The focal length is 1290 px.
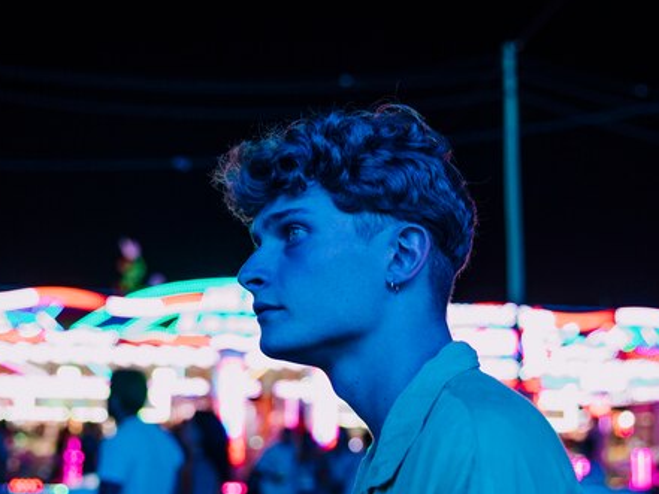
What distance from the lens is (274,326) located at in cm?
201

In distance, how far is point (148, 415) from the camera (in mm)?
25416

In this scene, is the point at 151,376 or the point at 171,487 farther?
the point at 151,376

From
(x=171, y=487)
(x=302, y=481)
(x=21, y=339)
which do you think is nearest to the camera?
(x=171, y=487)

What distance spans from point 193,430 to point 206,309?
40.4 feet

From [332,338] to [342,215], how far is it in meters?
0.19

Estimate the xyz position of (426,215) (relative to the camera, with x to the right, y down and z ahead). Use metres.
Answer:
(0.15, -0.05, 1.97)

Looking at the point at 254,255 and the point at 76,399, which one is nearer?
the point at 254,255

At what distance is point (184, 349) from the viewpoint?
26.5m

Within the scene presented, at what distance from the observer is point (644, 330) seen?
921 inches

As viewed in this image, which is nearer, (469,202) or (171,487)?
(469,202)

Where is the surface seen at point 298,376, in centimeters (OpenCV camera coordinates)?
(-73, 301, 2988)

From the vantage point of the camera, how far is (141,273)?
5322 cm

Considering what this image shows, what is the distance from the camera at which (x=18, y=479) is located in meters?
18.8

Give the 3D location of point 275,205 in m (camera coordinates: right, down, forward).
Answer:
(-0.09, -0.07, 2.08)

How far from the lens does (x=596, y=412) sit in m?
48.8

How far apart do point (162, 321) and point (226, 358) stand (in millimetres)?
4226

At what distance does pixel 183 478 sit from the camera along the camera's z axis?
708cm

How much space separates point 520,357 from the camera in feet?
49.9

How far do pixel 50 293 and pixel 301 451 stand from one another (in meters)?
5.09

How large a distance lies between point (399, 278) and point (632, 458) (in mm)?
19140

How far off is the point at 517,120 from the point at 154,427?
10.9 metres

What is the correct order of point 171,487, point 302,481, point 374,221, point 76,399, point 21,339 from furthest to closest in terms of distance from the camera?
point 76,399, point 21,339, point 302,481, point 171,487, point 374,221
